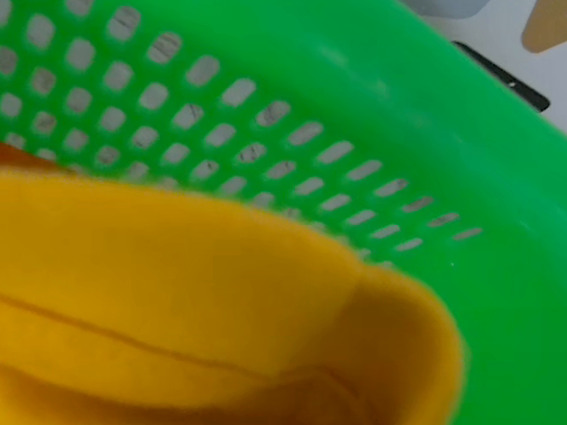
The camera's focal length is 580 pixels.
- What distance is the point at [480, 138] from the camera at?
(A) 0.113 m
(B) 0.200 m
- A
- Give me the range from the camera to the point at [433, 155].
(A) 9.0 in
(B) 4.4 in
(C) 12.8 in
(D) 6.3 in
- B
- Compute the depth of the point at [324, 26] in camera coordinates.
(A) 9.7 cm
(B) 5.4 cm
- A
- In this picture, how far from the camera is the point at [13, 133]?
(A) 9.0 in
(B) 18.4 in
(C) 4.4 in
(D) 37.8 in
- C
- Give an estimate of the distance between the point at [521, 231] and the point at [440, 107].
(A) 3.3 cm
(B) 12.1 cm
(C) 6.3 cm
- A
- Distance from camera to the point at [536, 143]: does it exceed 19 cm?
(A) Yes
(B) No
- B
